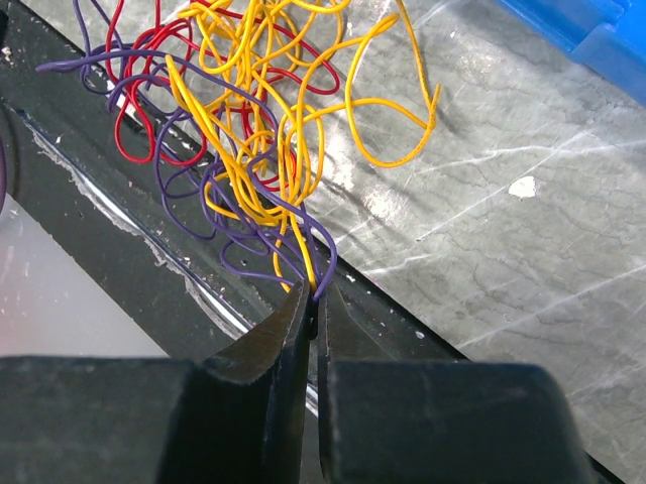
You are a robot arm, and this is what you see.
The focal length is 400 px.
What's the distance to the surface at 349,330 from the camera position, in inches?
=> The camera is 3.8 in from the surface at 349,330.
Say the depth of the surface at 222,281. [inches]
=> About 8.7 in from the camera.
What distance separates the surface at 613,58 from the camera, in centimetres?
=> 10.7 cm.
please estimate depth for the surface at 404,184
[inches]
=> Roughly 6.9 in.
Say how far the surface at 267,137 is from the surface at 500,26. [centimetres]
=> Around 11.0 cm.
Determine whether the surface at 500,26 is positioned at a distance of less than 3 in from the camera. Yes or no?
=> No.
